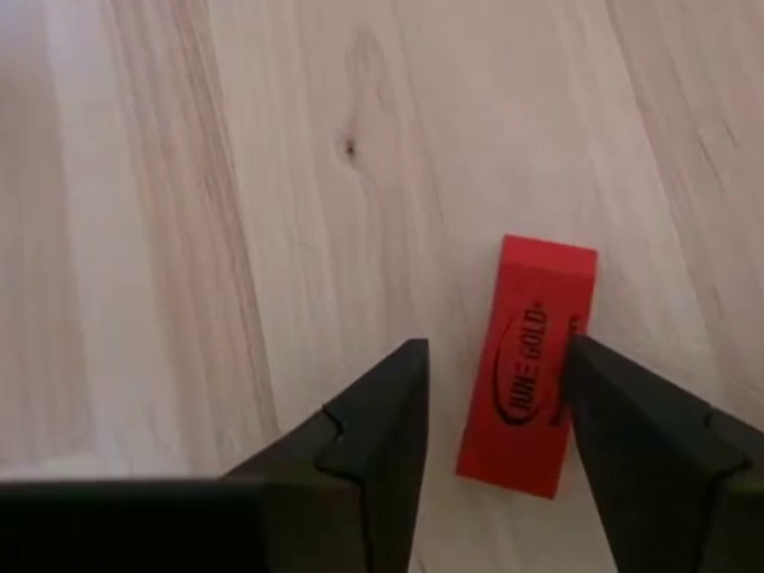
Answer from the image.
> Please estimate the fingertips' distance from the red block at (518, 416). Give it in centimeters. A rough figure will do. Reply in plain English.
1 centimeter away.
